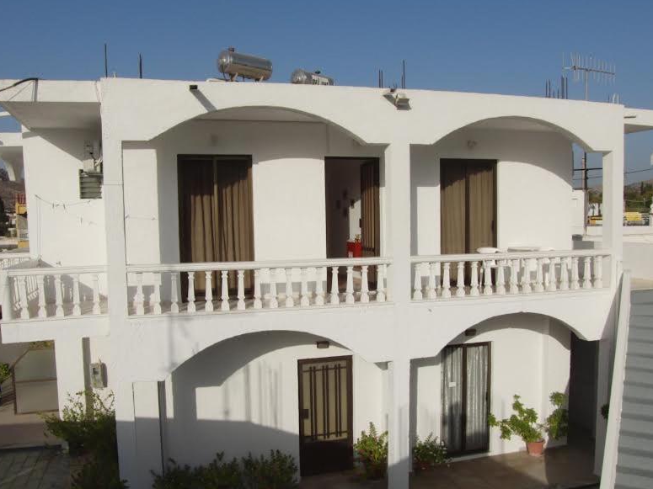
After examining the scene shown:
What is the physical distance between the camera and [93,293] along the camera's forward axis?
9.48 m

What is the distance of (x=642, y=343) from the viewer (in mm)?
8753

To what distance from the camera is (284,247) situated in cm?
915

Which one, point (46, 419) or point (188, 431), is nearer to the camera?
point (188, 431)

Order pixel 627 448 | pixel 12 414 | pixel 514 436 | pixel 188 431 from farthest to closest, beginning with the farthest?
pixel 12 414 → pixel 514 436 → pixel 188 431 → pixel 627 448

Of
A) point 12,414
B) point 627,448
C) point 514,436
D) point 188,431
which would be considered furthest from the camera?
point 12,414

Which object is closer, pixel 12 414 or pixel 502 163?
pixel 502 163

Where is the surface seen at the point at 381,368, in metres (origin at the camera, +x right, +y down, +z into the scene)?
(0.97, 2.20, 9.19)

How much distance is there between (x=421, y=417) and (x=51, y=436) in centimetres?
814

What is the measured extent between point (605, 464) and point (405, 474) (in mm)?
2872

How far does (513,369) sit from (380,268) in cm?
425

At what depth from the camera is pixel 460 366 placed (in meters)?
10.3

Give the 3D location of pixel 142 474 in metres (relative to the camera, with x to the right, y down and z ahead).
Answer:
(-2.90, 3.63, 8.23)

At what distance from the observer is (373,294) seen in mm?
8876

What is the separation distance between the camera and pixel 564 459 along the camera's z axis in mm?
10097

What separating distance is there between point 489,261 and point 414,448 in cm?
380

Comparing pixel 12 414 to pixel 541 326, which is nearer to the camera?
pixel 541 326

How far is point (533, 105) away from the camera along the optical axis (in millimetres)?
8704

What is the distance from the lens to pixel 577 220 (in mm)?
17778

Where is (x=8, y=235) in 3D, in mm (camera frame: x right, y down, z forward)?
(-31859, -913, 52914)

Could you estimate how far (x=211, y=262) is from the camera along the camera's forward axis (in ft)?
27.5

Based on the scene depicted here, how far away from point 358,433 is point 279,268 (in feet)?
12.9

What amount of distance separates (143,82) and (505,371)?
27.6 ft
